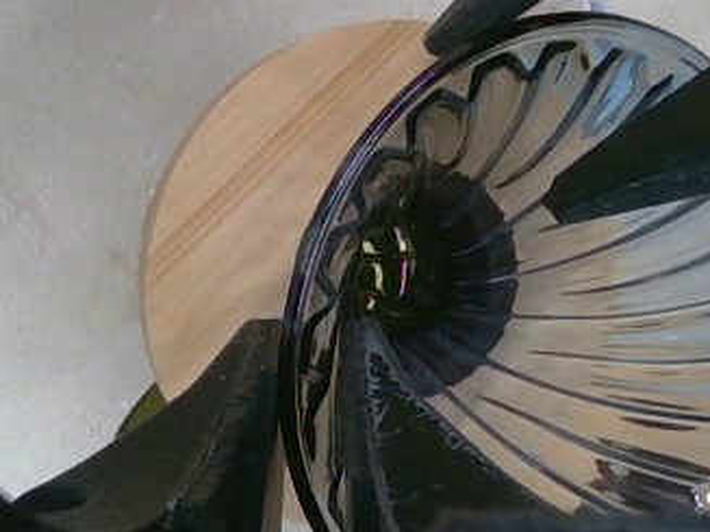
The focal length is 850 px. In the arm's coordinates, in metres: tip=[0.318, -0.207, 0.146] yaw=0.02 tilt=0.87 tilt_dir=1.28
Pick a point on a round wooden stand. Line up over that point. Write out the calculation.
Round wooden stand: at (229, 192)
Going straight down, the gripper lands at: (311, 338)
Offset right in the picture: about -0.007 m
Offset up in the picture: about 0.025 m
Picture right, in the arm's axes = (cos(yaw), sin(yaw)) = (cos(0.02), sin(0.02)) = (1.000, 0.020)
Picture up, in the arm's axes = (-sin(yaw), cos(yaw)) = (-0.020, 1.000)
Move = offset right * picture right + offset up * picture up = -0.007 * (1.000, 0.020) + 0.025 * (-0.020, 1.000) = (-0.007, 0.025) m
Target = tip + move = (0.318, -0.207) + (-0.007, 0.025) = (0.311, -0.182) m
Length of the move = sqrt((-0.007)^2 + 0.025^2) = 0.026 m
Lined up before moving (within 0.02 m)? 0.026 >= 0.02, so no
